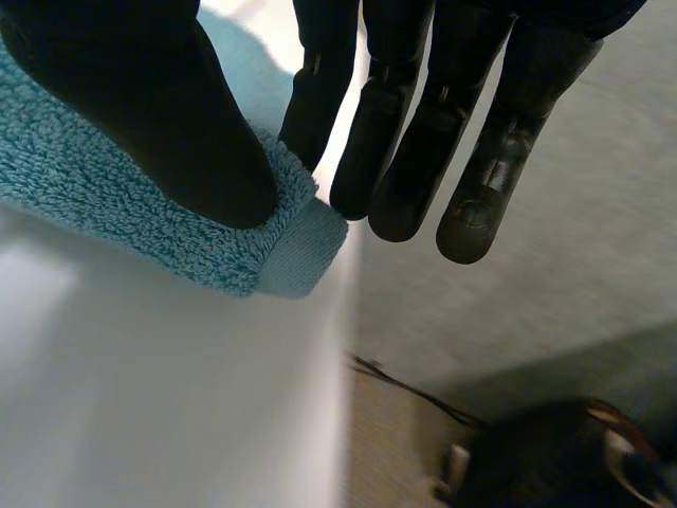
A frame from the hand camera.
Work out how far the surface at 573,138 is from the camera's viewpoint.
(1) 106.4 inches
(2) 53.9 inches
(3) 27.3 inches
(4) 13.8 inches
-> 3
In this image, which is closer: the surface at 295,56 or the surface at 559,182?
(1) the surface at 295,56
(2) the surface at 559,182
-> 1
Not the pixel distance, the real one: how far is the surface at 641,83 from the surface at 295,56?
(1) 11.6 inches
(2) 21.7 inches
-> 2
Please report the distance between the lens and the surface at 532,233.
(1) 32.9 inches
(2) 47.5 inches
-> 1
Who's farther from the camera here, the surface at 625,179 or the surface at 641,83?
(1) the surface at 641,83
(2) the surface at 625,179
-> 2
